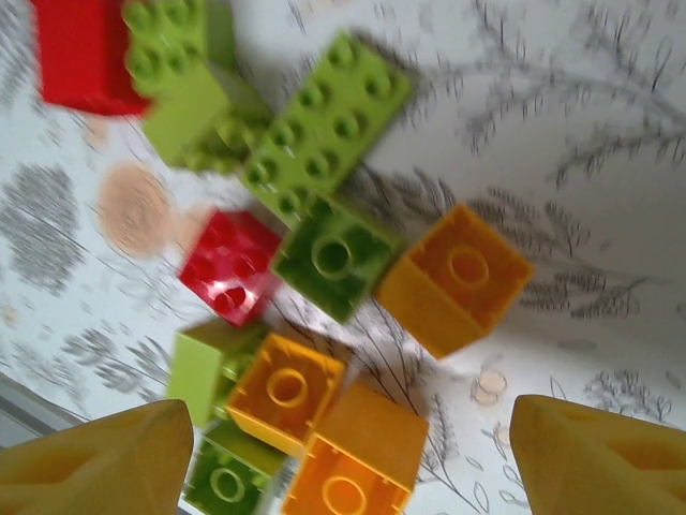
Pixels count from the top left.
> For my depth test, please say which of the point at 495,208 and the point at 181,297 is the farther object.
The point at 181,297
> How far away from the viewer does the point at 184,177 sit?
6.8 in
> The point at 622,122 or the point at 54,59, farther from camera?
The point at 54,59
